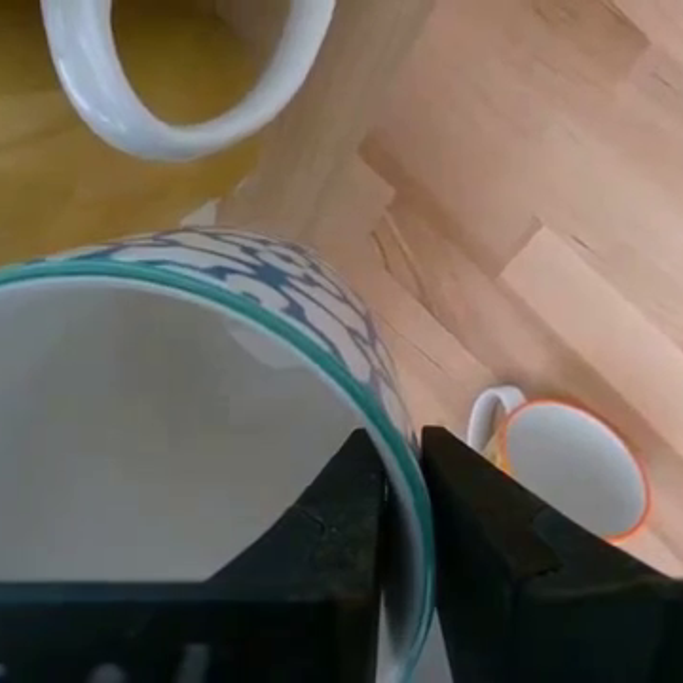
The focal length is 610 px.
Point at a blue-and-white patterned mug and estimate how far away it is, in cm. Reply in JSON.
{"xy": [88, 416], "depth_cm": 12.9}
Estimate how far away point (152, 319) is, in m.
0.12
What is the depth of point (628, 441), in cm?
34.8
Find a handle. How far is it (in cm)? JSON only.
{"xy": [126, 124], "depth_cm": 13.5}
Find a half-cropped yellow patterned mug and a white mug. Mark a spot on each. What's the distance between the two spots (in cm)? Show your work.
Half-cropped yellow patterned mug: pixel (2, 131), depth: about 15.2 cm
White mug: pixel (551, 444), depth: about 34.7 cm
Offset across the image: about 23.0 cm
Depth offset = 34.7 - 15.2 = 19.5 cm
Distance = sqrt(offset across the image^2 + depth offset^2) = sqrt(23.0^2 + 19.5^2) = 30.2 cm
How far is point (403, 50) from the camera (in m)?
0.34
